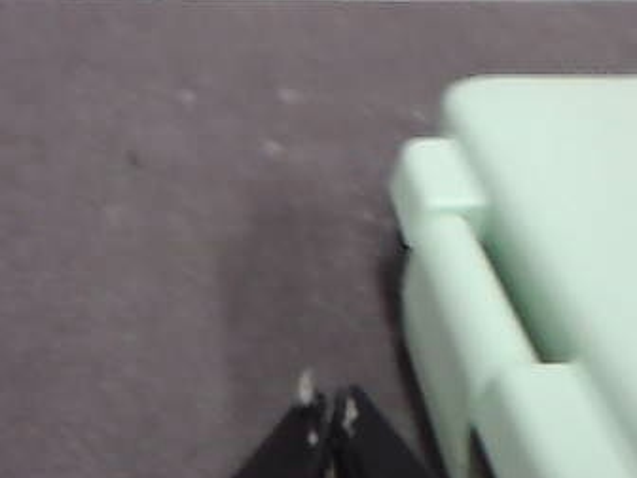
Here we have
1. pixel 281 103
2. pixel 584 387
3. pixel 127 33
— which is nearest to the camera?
pixel 584 387

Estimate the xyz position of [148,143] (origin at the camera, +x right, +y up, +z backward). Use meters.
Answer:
(-0.094, 0.053, -0.475)

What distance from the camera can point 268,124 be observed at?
0.50 meters

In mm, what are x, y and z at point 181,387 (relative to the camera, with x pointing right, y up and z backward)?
(-50, -54, -318)

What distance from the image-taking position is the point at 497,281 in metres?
0.26

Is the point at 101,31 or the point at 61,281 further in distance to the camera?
the point at 101,31

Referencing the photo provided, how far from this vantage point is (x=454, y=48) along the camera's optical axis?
608 mm

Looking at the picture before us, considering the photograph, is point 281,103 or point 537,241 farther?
point 281,103

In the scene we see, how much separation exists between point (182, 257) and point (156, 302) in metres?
0.03

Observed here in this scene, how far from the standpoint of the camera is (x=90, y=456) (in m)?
0.29

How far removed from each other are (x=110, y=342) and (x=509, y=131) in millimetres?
171

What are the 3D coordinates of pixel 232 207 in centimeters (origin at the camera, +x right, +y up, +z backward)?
(-4.2, 1.5, -42.2)

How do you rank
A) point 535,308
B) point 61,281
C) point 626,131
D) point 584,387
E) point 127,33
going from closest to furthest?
point 584,387, point 535,308, point 626,131, point 61,281, point 127,33

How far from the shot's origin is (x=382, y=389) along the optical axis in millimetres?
321

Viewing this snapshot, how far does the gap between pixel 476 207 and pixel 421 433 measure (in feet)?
0.27

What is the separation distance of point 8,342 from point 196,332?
71 millimetres

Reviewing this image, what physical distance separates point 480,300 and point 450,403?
0.03 m

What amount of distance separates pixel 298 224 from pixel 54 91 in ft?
0.69

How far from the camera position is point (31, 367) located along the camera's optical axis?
323mm

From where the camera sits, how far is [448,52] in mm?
604

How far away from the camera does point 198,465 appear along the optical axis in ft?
0.94

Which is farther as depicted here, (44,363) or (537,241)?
(44,363)

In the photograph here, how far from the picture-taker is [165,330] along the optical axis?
343mm
